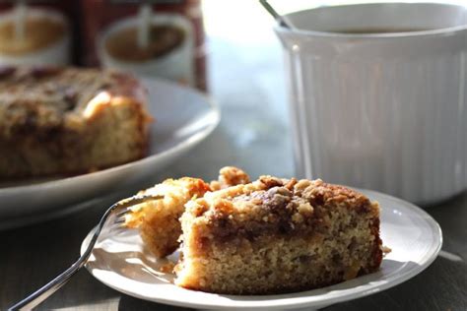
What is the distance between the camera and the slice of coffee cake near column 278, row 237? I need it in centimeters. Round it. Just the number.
56
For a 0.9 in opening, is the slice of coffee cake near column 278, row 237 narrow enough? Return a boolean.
false
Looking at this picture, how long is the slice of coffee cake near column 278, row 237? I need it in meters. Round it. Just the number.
0.09
